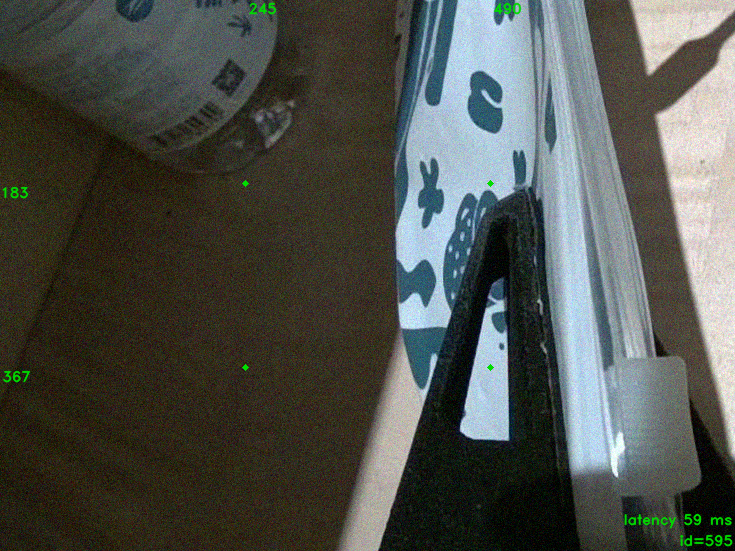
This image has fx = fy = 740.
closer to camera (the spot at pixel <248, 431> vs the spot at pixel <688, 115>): The spot at pixel <688, 115>
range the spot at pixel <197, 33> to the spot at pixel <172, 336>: 0.10 m
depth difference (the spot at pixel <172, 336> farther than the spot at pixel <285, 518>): 0.04 m
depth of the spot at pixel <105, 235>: 0.29 m
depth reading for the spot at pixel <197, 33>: 0.21 m
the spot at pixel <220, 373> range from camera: 0.24 m
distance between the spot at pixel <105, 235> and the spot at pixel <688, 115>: 0.21 m
